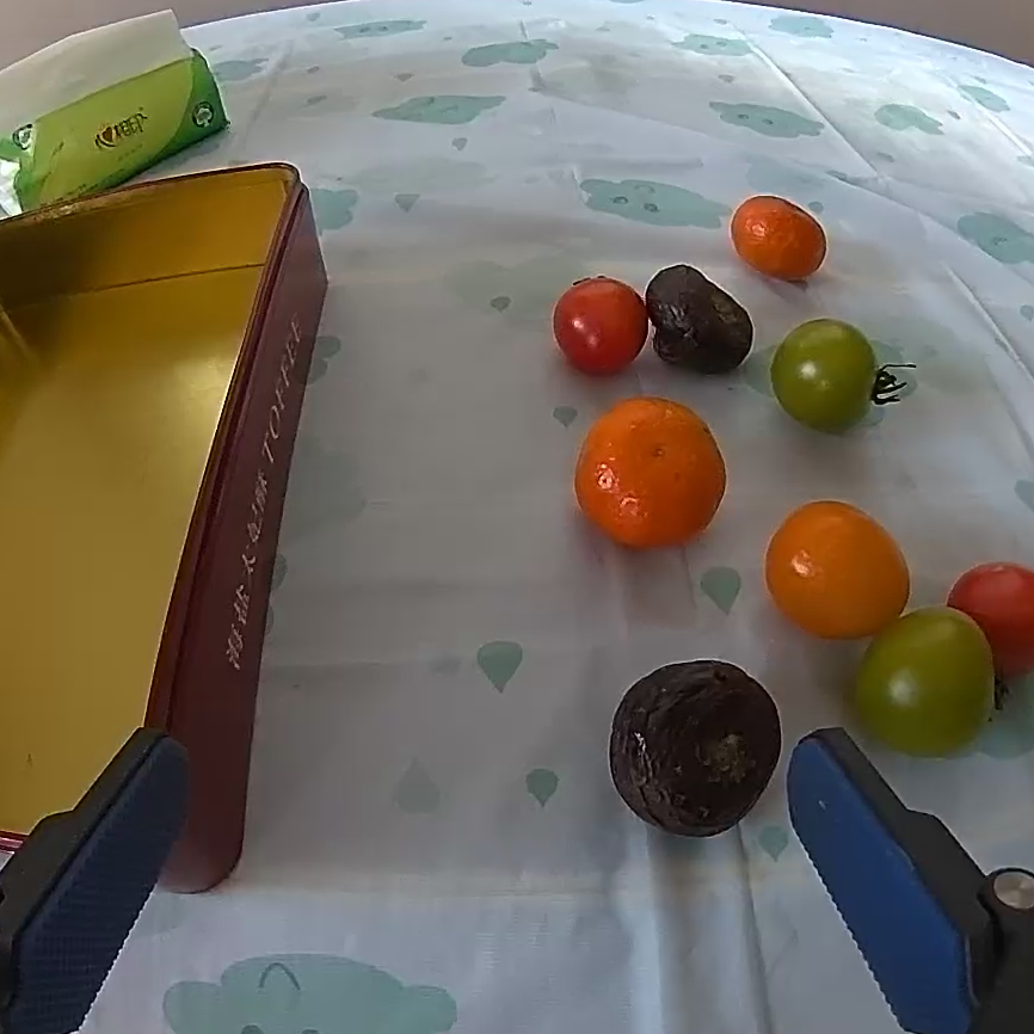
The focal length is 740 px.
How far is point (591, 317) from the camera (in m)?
0.224
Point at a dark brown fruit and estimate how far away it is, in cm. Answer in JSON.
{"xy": [696, 734], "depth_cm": 14.7}
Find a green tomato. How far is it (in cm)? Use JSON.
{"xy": [922, 685], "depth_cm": 14.6}
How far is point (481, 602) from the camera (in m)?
0.196
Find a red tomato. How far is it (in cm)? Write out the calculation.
Position in the image: (603, 314)
Opposite edges: (553, 325), (647, 325)
Size in the image = 647 - 553 = 94 px
Real size ~ 3.0 cm
Depth = focal length * real size / size in the image = 740 * 3.0 / 94 = 23.6 cm
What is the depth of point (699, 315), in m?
0.221
